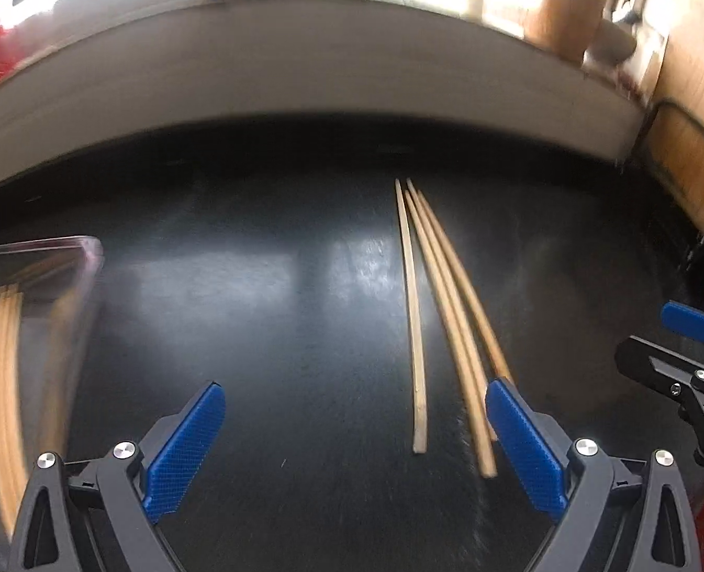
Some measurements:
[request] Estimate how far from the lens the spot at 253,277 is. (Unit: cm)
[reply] approximately 21.7 cm
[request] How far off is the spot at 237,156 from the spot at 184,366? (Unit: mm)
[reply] approximately 230 mm
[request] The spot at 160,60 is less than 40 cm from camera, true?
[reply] yes
